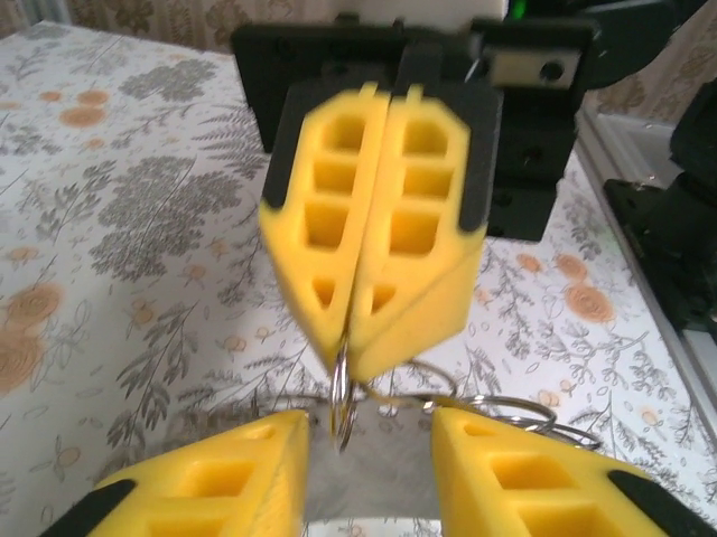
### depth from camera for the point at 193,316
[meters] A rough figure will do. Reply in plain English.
Relative to the camera, the point at 193,316 sits at a depth of 0.28 m.

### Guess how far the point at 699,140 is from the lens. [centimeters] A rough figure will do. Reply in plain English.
In this image, the depth of the point at 699,140 is roughly 33 cm.

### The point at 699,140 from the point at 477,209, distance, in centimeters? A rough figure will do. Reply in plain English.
A straight line from the point at 699,140 to the point at 477,209 would be 35 cm long.

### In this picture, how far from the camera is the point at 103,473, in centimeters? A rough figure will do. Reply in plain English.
The camera is separated from the point at 103,473 by 21 cm.

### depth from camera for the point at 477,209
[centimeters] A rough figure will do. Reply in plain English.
The camera is separated from the point at 477,209 by 9 cm.

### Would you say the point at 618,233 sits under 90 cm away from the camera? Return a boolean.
true

